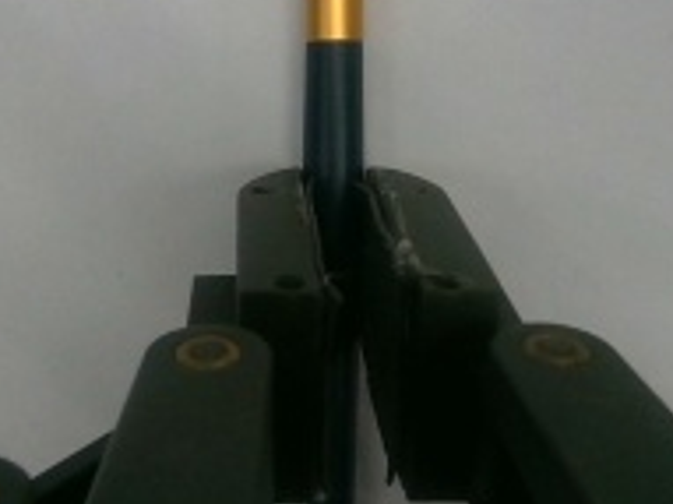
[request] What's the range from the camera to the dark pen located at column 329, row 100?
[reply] 9.8cm
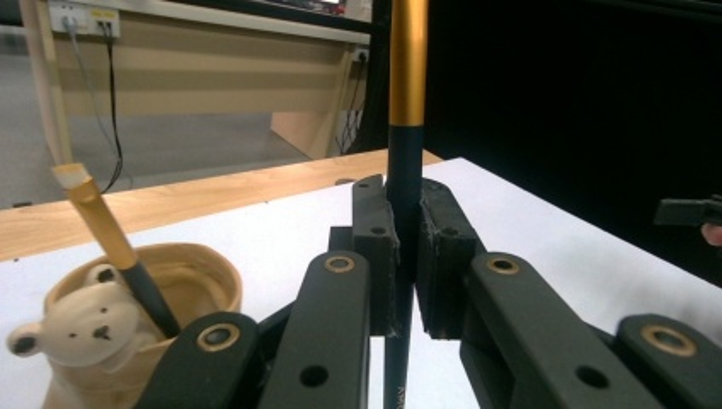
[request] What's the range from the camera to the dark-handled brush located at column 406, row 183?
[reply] 9.0cm
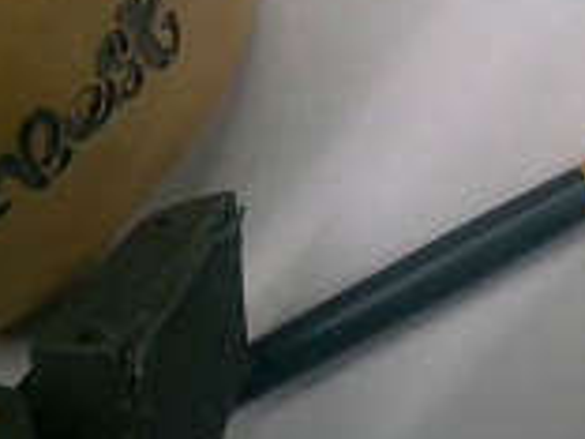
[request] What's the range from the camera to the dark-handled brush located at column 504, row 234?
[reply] 11.1cm
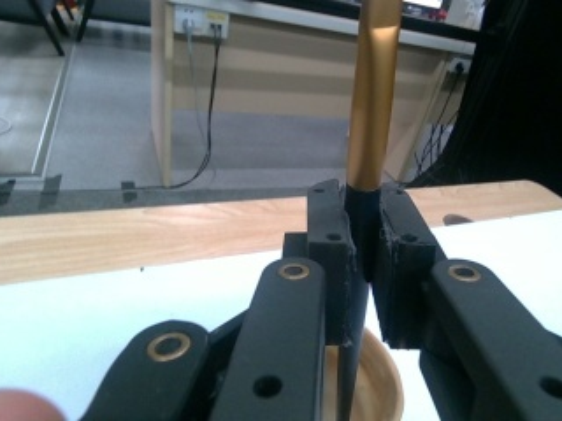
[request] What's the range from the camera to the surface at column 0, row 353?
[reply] 21.2cm
